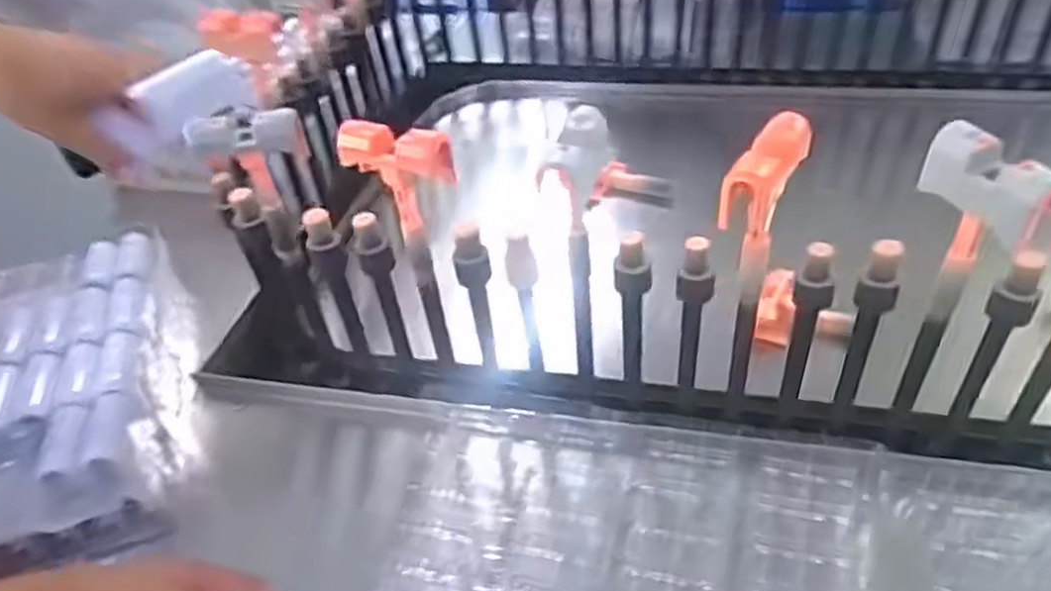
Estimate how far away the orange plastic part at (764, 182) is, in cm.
44.3
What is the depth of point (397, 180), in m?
0.482
